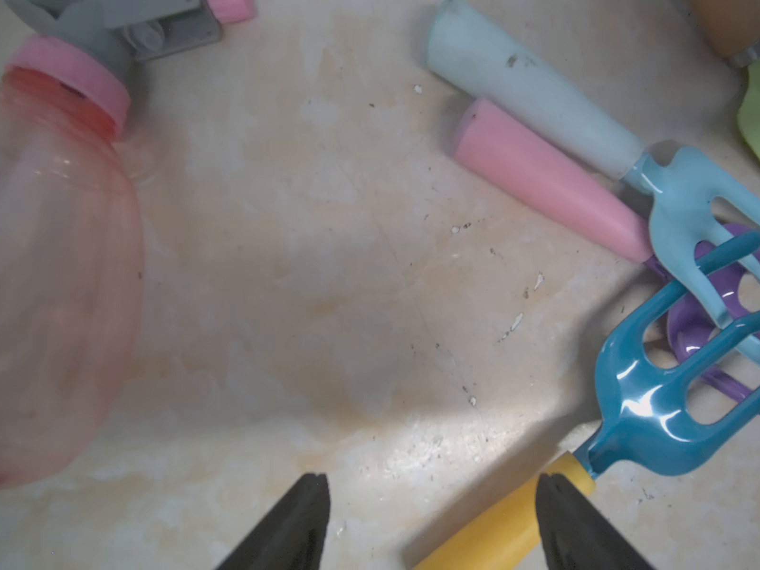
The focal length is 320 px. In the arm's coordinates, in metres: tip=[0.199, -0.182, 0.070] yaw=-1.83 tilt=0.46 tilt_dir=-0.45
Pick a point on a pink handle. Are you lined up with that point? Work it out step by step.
Pink handle: pixel (499, 149)
Going straight down, the gripper lands at: (412, 411)
Error right in the image ≈ 0.035 m
Error up in the image ≈ 0.109 m
Image right, in the arm's axes = (cos(yaw), sin(yaw)) = (cos(-1.83), sin(-1.83)) = (-0.256, -0.967)
Image up, in the arm's axes = (-sin(yaw), cos(yaw)) = (0.967, -0.256)
Move = error right × image right + error up × image up = 0.035 × (-0.256, -0.967) + 0.109 × (0.967, -0.256) = (0.096, -0.062) m
Target = tip + move = (0.199, -0.182) + (0.096, -0.062) = (0.295, -0.244) m
Length of the move = √(0.096² + (-0.062)²) = 0.114 m
Lined up (within 0.02 m)? 0.114 ≥ 0.02, so no
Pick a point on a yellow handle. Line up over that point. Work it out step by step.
Yellow handle: pixel (493, 543)
Going straight down, the gripper lands at: (412, 411)
Error right in the image ≈ 0.036 m
Error up in the image ≈ -0.054 m
Image right, in the arm's axes = (cos(yaw), sin(yaw)) = (cos(-1.83), sin(-1.83)) = (-0.256, -0.967)
Image up, in the arm's axes = (-sin(yaw), cos(yaw)) = (0.967, -0.256)
Move = error right × image right + error up × image up = 0.036 × (-0.256, -0.967) + (-0.054) × (0.967, -0.256) = (-0.061, -0.021) m
Target = tip + move = (0.199, -0.182) + (-0.061, -0.021) = (0.138, -0.203) m
Length of the move = √((-0.061)² + (-0.021)²) = 0.065 m
Lined up before the move (within 0.02 m)? 0.065 ≥ 0.02, so no
